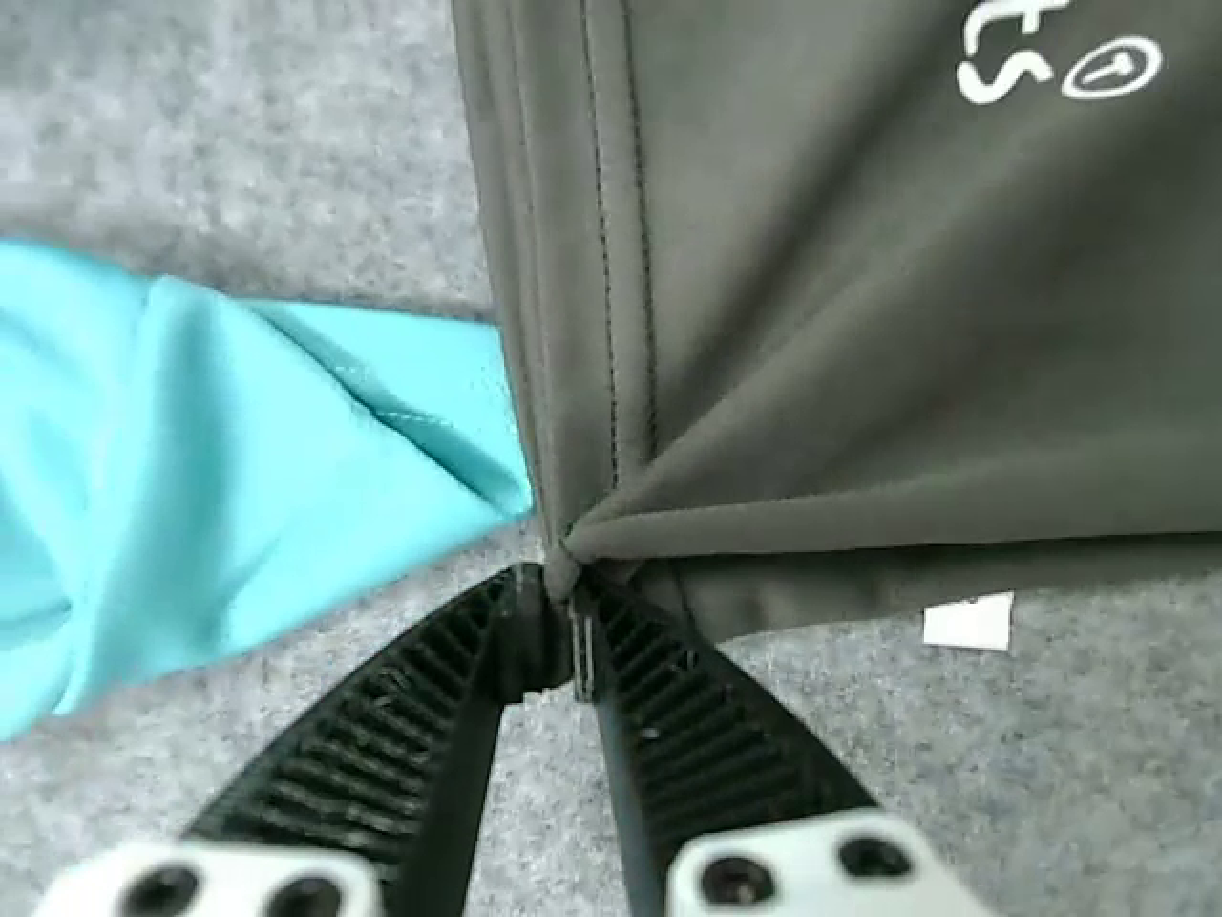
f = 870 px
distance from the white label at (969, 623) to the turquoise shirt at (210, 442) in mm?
126 millimeters
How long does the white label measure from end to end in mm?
14 millimeters
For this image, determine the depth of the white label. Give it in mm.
145 millimeters
